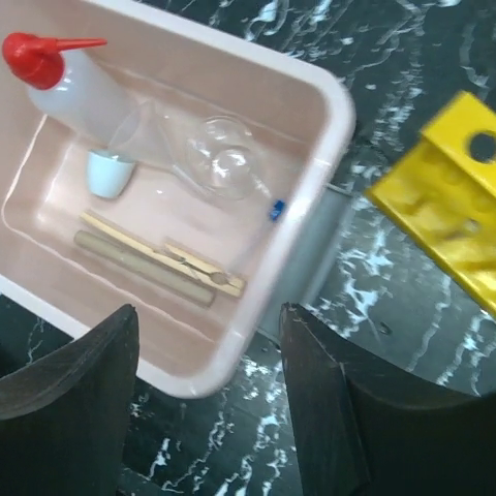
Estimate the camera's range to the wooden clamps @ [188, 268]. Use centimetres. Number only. 41.5
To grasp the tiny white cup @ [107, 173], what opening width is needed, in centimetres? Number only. 4.0
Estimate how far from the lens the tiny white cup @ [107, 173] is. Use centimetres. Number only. 41.4
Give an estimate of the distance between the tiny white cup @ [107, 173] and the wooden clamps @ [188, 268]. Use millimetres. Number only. 115
